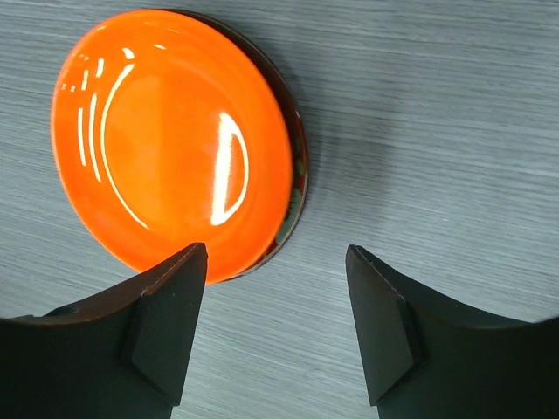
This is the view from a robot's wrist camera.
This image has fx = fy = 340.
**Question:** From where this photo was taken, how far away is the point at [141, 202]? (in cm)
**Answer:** 21.7 centimetres.

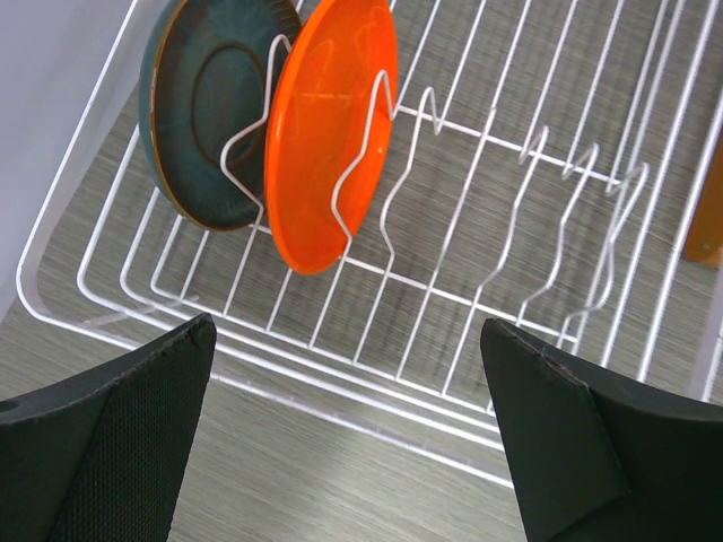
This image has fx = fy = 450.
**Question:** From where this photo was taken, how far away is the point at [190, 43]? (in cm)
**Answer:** 20.5 centimetres.

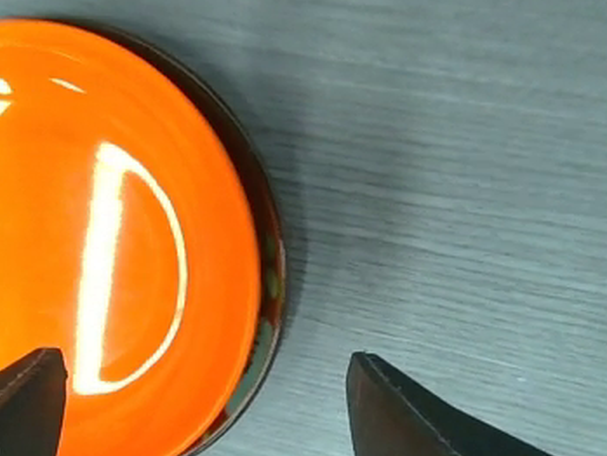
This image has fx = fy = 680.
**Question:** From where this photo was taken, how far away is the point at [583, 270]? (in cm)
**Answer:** 21.4 centimetres.

